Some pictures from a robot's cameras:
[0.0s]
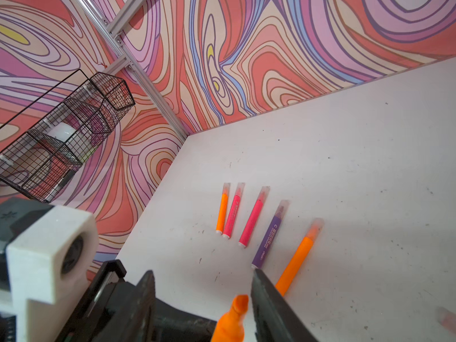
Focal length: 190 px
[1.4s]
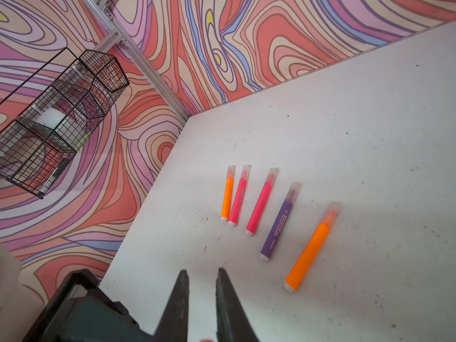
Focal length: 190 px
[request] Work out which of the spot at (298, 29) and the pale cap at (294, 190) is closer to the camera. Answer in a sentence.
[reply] Depth-wise, of the spot at (298, 29) and the pale cap at (294, 190), the nearer is the pale cap at (294, 190).
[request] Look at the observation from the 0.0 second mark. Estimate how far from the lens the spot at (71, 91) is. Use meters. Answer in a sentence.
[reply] The depth of the spot at (71, 91) is 0.531 m.
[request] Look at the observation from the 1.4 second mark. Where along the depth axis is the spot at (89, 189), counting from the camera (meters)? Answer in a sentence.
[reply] Looking through the camera, the spot at (89, 189) is about 0.542 m away.
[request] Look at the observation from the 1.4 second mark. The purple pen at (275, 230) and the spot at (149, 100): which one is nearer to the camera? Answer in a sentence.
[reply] Checking the purple pen at (275, 230) against the spot at (149, 100), the one with less depth is the purple pen at (275, 230).
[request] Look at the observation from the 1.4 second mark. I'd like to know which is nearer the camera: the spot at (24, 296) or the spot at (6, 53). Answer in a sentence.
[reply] Of the spot at (24, 296) and the spot at (6, 53), nearest the camera position is the spot at (24, 296).
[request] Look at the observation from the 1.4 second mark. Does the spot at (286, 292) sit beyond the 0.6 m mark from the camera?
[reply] Nope
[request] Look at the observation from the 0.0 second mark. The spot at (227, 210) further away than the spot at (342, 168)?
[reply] Yep
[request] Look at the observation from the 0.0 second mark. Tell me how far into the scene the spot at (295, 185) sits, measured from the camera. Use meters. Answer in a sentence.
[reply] Seen from the camera, the spot at (295, 185) lies at a depth of 0.424 m.
